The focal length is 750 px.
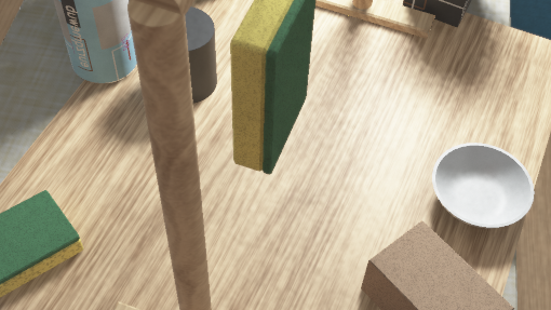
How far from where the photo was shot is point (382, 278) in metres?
0.58

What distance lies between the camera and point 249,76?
0.42 m

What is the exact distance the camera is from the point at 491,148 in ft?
2.28

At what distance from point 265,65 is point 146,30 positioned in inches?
5.02

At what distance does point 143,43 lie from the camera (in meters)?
0.30

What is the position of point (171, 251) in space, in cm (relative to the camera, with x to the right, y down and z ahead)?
(-6.1, 5.7, 44.1)

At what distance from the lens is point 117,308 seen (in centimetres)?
60.1

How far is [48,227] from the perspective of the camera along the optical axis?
0.63 m

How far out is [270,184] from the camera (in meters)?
0.69

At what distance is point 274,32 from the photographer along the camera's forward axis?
1.361 feet

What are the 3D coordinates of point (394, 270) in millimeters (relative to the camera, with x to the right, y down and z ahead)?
(95, 92, 585)
